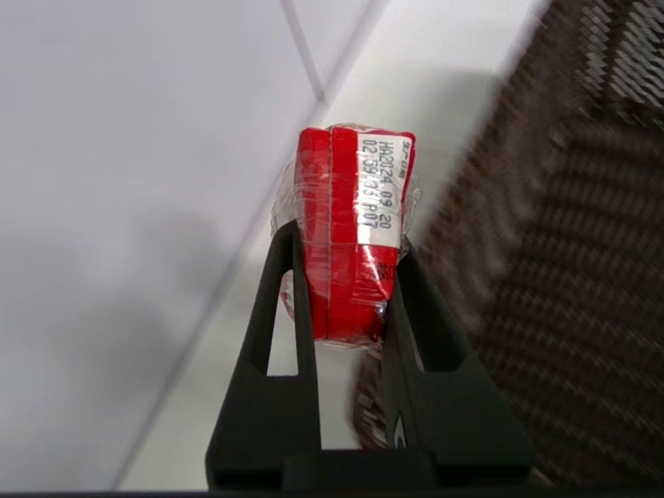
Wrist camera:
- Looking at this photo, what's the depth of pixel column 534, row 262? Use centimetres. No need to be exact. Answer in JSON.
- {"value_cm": 28}
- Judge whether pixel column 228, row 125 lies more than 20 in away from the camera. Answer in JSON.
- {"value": false}
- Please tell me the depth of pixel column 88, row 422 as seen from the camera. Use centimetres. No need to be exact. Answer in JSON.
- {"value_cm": 27}
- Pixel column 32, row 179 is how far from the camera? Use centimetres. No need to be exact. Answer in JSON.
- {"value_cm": 20}
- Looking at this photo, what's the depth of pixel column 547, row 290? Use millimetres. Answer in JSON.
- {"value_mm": 274}
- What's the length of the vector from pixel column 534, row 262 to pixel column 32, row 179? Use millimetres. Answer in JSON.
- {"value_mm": 283}
